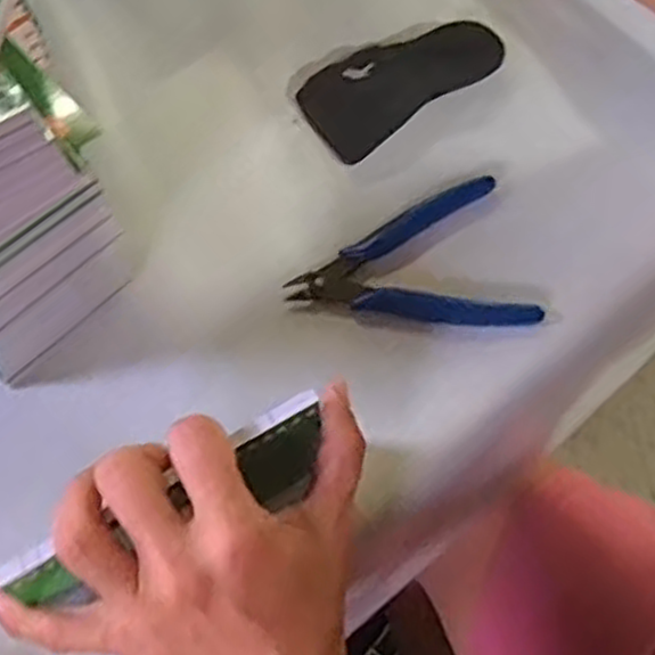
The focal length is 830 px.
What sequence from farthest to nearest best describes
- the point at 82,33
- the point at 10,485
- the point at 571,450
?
the point at 571,450 > the point at 82,33 > the point at 10,485

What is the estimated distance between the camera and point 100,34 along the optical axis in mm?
509

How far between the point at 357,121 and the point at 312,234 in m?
0.073

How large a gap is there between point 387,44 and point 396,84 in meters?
0.026

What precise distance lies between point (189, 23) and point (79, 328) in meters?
0.210

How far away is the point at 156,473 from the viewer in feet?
0.997

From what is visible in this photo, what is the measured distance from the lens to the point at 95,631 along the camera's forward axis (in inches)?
12.28

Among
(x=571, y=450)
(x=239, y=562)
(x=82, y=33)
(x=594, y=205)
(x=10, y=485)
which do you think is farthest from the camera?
(x=571, y=450)

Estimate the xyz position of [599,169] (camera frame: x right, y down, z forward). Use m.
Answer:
(0.147, -0.087, 0.458)

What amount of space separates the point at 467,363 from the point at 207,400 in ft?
0.421

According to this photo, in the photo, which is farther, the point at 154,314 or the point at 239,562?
the point at 154,314

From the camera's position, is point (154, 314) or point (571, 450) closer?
point (154, 314)

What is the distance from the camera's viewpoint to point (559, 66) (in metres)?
0.487

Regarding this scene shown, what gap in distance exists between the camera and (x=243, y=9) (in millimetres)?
501

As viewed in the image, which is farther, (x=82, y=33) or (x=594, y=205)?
(x=82, y=33)

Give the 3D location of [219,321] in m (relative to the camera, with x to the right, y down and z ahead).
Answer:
(-0.056, -0.004, 0.426)

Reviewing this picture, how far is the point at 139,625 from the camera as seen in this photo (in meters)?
0.303

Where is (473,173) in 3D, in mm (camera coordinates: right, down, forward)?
(80, -86, 459)

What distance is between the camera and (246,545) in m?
0.291

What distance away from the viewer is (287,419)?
1.047ft

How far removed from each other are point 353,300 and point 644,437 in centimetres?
92.3

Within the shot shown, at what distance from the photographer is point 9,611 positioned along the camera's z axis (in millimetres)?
314

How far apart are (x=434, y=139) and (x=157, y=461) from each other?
0.829ft
